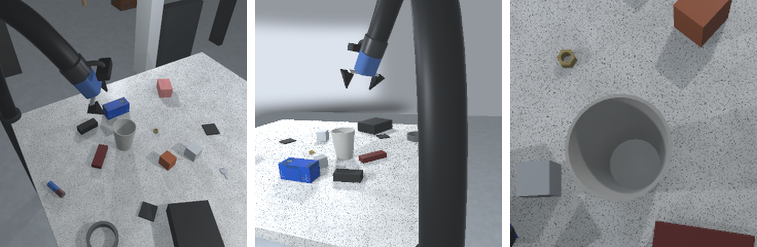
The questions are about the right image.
the cup at (619, 147) z distance from camera - 38 cm
the cube at (538, 178) z distance from camera - 35 cm
pixel (620, 109) z distance from camera - 31 cm
the nut at (563, 55) z distance from camera - 42 cm
pixel (626, 52) z distance from camera - 41 cm
pixel (699, 153) z distance from camera - 37 cm
sensor-to-pixel (693, 111) distance - 38 cm
